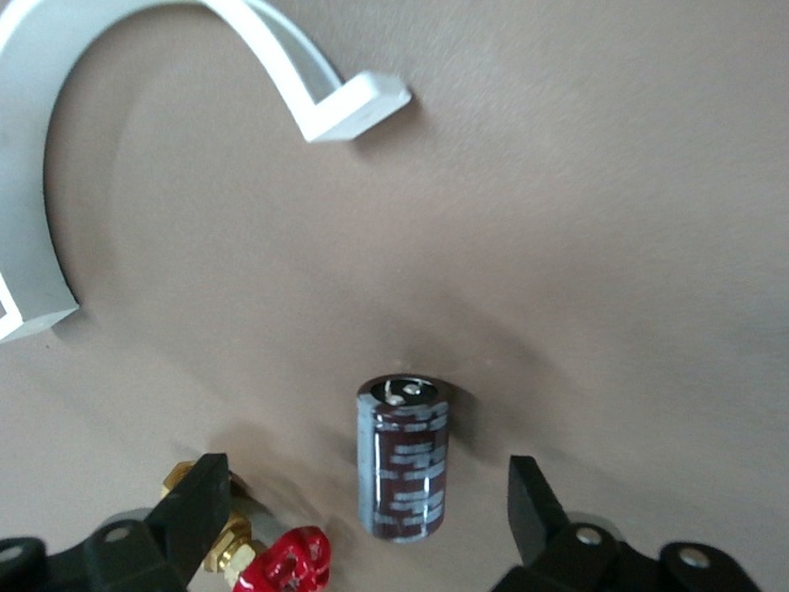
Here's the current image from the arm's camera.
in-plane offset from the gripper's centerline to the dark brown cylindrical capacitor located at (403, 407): 12 mm to the right and 32 mm up
